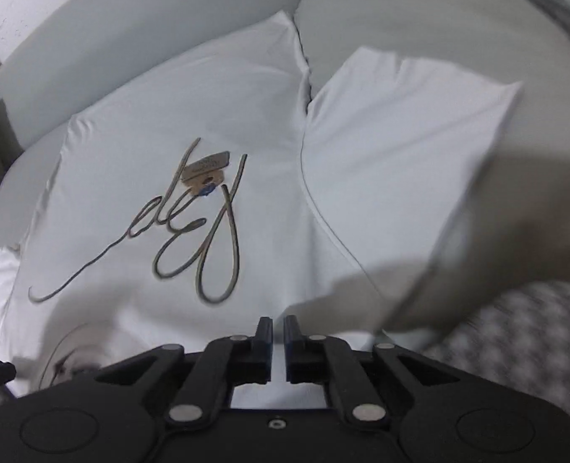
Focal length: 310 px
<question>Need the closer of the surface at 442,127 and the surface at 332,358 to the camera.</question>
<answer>surface at 332,358</answer>
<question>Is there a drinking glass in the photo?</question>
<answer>No, there isn't.</answer>
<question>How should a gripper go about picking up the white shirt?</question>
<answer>It should pinch a fold or edge of the fabric, such as the sleeve, and lift gently.</answer>
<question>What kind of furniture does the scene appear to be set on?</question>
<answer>It appears to be set on a pale, padded seat such as a sofa.</answer>
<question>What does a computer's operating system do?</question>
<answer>It manages the computer's hardware and lets other programs run on it.</answer>
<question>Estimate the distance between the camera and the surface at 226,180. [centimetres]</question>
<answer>23.9</answer>
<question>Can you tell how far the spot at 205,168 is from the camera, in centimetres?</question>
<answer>26.0</answer>
